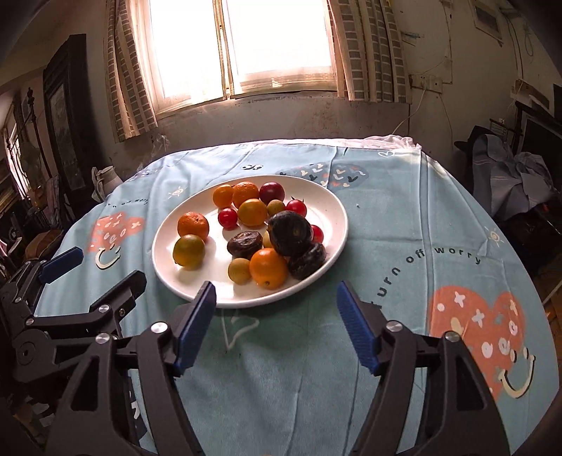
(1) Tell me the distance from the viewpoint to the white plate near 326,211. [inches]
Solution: 11.6 inches
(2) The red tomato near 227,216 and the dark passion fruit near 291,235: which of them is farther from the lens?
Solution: the red tomato
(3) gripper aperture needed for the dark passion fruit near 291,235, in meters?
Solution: 0.042 meters
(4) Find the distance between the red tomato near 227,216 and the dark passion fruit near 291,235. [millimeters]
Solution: 127 millimeters
